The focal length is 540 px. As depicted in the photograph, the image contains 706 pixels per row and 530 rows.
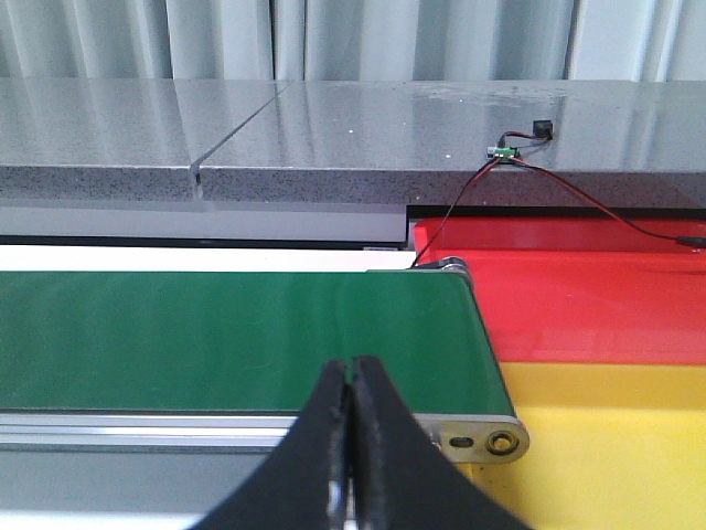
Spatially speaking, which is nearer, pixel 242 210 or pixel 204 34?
pixel 242 210

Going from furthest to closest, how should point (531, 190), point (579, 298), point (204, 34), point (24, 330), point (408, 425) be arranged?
1. point (204, 34)
2. point (531, 190)
3. point (579, 298)
4. point (24, 330)
5. point (408, 425)

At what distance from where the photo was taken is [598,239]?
571 mm

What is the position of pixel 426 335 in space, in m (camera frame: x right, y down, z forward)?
(0.047, 0.051, 0.331)

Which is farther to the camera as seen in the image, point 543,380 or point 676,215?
point 676,215

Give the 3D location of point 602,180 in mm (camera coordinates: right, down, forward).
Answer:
(250, -70, 540)

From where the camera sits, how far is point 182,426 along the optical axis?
275 mm

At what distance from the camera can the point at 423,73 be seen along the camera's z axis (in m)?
1.082

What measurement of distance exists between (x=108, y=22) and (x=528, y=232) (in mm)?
939

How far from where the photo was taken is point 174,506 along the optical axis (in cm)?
30.9

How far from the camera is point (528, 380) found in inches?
14.54

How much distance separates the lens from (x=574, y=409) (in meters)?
0.366

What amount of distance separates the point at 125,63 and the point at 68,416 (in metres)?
1.020

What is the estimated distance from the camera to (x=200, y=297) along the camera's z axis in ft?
1.224

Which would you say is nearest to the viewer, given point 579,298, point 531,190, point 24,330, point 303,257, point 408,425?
point 408,425

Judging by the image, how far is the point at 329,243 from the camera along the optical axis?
24.04 inches

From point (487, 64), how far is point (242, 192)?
0.698 metres

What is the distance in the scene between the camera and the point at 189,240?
61.6cm

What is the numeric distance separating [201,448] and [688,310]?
1.375 ft

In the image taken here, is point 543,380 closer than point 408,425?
No

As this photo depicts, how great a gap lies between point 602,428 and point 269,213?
1.240 feet

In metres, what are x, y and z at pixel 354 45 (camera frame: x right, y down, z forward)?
(0.010, -0.399, 1.056)

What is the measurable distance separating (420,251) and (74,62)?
0.951 metres
